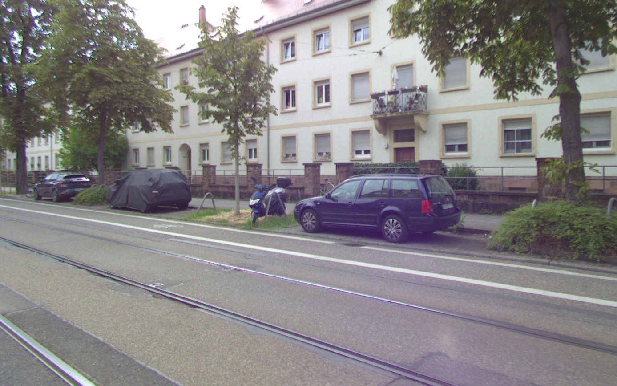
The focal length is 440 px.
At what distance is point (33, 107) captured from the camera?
30.1 metres

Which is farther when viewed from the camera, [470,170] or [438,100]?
[438,100]

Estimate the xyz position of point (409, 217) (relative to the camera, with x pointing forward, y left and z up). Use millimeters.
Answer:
(9437, -2152, -497)

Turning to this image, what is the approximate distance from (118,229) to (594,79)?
17108mm

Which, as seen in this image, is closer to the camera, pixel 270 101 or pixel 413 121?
pixel 270 101

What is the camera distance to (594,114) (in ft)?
52.9

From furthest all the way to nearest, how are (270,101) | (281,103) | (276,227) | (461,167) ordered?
(281,103)
(461,167)
(270,101)
(276,227)

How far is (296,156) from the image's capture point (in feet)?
87.7

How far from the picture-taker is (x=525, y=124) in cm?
1796

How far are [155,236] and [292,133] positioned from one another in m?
16.8

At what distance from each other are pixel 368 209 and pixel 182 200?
32.5 feet

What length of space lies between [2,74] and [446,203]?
30.2 metres

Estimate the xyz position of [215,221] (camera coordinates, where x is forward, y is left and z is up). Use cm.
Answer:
(1461, 301, -88)

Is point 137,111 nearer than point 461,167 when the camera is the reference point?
No

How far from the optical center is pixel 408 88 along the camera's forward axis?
2155 cm

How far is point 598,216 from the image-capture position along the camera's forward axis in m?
7.66

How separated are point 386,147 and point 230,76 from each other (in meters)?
10.3

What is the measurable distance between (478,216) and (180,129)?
27.6 metres

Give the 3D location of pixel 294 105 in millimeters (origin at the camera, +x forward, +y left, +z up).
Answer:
(27232, 848, 5281)

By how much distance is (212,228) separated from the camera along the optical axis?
1342 cm

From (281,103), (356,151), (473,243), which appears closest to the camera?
(473,243)

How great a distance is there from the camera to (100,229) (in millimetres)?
12501

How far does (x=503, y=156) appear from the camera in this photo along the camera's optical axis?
18487 millimetres
